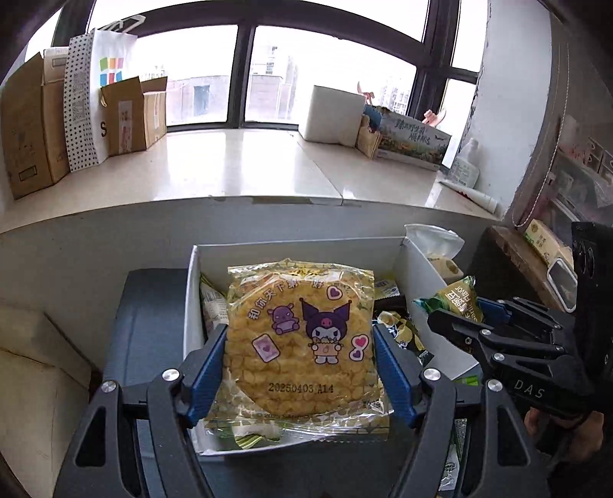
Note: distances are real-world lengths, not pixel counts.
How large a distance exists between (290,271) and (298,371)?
5.3 cm

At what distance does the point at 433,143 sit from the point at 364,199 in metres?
0.51

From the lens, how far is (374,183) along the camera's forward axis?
0.45 meters

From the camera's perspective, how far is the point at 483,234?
518 mm

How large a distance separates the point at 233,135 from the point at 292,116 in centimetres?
27.3

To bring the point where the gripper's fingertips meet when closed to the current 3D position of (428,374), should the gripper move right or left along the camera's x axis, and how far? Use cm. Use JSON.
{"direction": "right", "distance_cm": 4.8}

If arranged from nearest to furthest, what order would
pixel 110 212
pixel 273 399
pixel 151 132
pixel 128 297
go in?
1. pixel 273 399
2. pixel 110 212
3. pixel 128 297
4. pixel 151 132

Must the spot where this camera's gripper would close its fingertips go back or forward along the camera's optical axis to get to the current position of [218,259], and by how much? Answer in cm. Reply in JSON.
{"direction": "forward", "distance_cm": 12.8}

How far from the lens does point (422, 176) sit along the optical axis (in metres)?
0.60

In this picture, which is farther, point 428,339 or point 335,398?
point 428,339

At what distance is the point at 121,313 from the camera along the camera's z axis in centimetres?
28.2

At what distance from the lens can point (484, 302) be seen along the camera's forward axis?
155 millimetres

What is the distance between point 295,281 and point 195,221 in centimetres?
26.6

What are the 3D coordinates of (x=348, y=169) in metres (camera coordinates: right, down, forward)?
(0.102, -0.214, 0.486)

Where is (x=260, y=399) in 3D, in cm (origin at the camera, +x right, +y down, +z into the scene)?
(-1.9, 6.0, 9.2)

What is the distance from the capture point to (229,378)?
9.5 centimetres

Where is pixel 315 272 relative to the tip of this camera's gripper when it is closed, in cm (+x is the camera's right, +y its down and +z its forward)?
(0.7, -3.1, 0.0)

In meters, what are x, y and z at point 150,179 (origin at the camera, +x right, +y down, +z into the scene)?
(-0.273, -0.155, 0.337)

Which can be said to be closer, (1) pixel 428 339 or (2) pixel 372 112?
(1) pixel 428 339

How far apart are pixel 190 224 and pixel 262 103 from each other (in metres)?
0.63

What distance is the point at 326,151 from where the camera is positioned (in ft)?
1.88

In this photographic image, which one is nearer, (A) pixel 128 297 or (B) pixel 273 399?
(B) pixel 273 399

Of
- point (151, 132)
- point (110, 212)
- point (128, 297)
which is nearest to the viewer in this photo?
point (110, 212)

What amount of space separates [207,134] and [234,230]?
1.539 feet

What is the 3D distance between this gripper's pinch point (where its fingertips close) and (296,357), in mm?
29

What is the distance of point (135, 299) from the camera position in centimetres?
30.5

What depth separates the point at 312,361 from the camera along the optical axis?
10.2 cm
